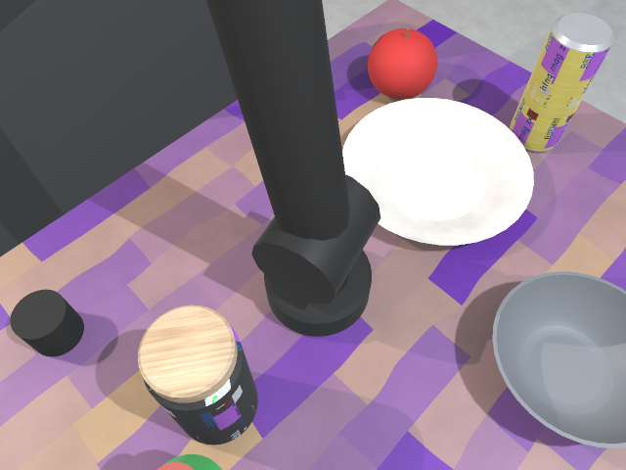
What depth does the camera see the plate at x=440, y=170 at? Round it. 0.55 m
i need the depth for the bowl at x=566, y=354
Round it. 0.44 m
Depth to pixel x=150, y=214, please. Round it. 0.53 m
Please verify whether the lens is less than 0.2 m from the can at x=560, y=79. no
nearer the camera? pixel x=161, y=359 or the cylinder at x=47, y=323 pixel x=161, y=359
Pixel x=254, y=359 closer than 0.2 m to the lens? no
